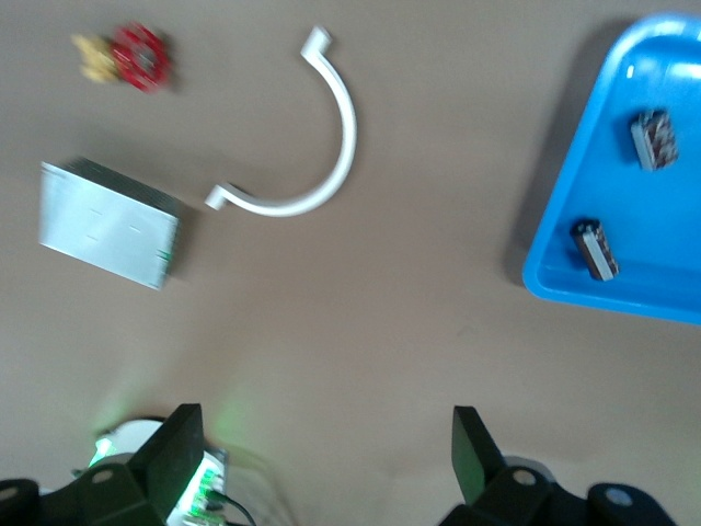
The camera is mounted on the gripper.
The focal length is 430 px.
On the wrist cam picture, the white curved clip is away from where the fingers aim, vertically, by 114 millimeters up.
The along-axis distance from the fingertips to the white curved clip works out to 270 millimeters.
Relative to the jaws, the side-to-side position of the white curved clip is 119 millimeters to the left.
